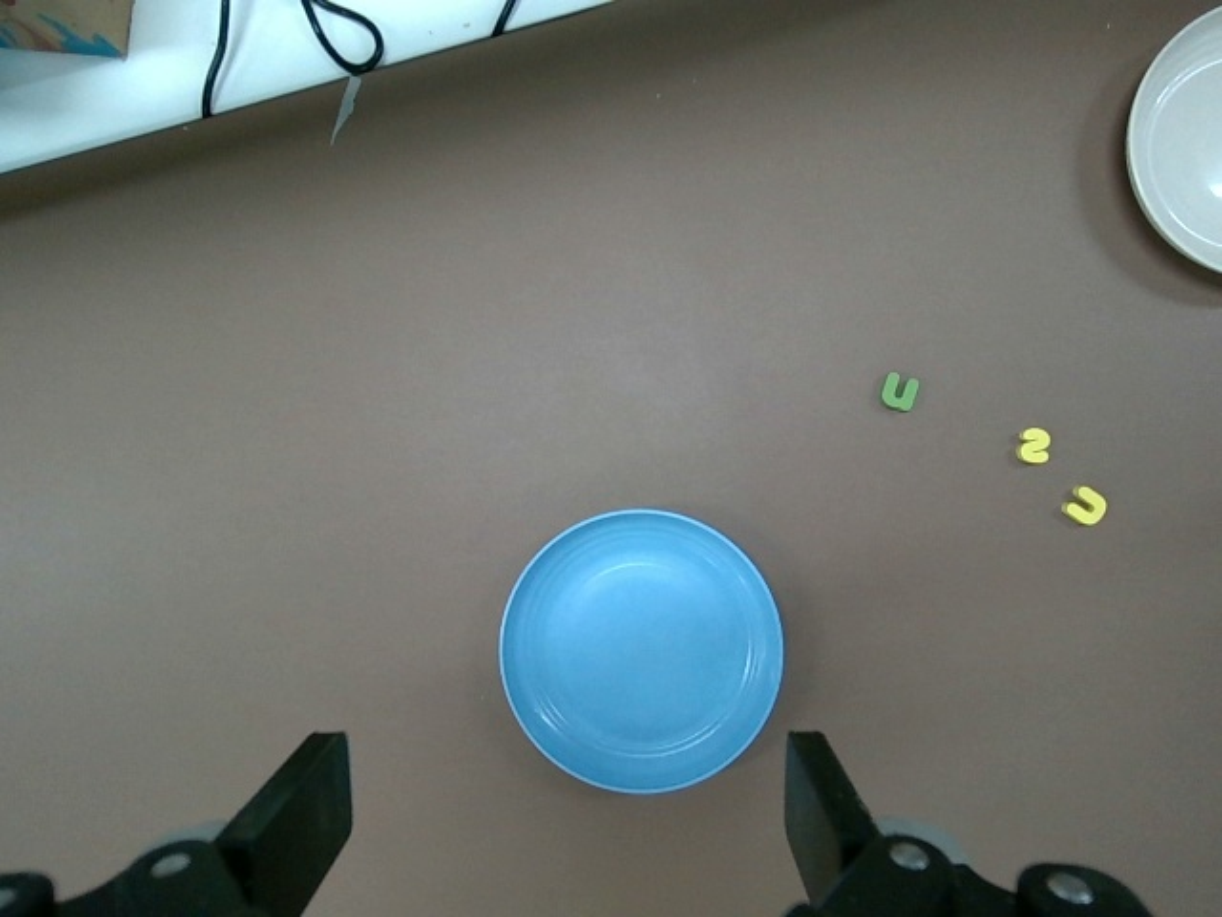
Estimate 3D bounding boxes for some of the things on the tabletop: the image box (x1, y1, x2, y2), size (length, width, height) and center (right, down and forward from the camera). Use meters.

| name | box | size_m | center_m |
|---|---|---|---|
| blue plate | [500, 510, 783, 793] | [0.194, 0.193, 0.017] | [0.022, 0.137, 0.529] |

